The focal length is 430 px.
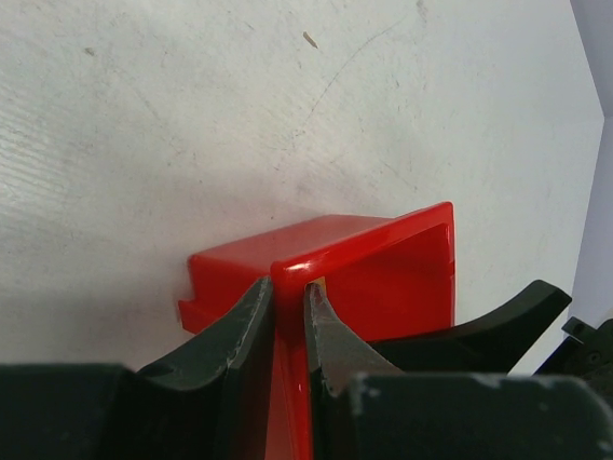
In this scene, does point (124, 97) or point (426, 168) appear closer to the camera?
point (124, 97)

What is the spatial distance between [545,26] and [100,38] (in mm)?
547

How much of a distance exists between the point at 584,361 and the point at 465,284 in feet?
0.77

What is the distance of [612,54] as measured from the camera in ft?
2.21

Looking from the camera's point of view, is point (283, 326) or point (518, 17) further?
point (518, 17)

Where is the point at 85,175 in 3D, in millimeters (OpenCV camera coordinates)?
(-85, -21, 163)

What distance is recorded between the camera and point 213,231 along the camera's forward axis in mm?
206

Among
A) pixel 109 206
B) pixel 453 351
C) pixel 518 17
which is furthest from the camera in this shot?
pixel 518 17

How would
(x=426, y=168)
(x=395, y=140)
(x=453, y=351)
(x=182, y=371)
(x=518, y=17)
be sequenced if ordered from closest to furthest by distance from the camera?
1. (x=182, y=371)
2. (x=453, y=351)
3. (x=395, y=140)
4. (x=426, y=168)
5. (x=518, y=17)

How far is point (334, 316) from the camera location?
10.7 cm

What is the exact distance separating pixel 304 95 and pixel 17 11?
13.9 cm

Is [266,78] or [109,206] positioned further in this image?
[266,78]

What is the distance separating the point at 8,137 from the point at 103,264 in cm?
5.6

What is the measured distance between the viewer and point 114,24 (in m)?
0.17

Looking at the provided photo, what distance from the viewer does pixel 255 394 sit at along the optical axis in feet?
0.31

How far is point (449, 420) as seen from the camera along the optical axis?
3.1cm

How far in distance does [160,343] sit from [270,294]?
8.8cm

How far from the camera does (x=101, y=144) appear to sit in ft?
0.55

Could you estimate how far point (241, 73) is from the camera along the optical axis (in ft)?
0.69

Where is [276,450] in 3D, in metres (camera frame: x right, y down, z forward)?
(-0.012, 0.087, 0.165)

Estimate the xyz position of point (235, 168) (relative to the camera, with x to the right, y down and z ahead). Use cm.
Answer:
(-3.5, -3.0, 21.3)

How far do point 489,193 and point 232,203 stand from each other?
324mm

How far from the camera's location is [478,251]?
17.07 inches
